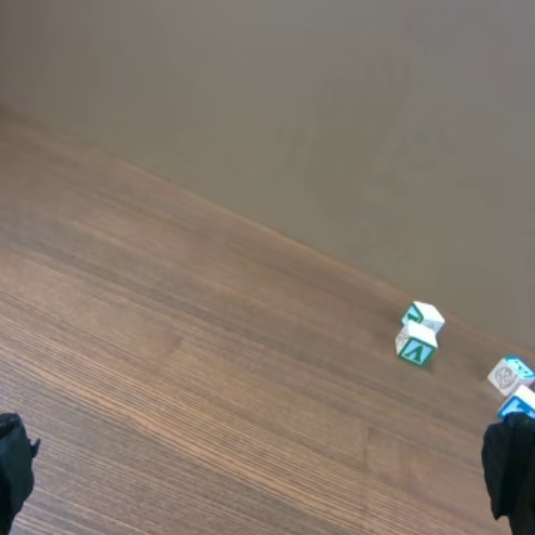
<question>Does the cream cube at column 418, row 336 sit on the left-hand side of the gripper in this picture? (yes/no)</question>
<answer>No</answer>
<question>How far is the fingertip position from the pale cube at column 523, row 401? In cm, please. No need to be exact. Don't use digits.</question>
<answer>Forty-five centimetres</answer>
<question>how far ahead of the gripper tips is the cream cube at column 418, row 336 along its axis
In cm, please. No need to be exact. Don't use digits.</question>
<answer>Thirty-four centimetres</answer>
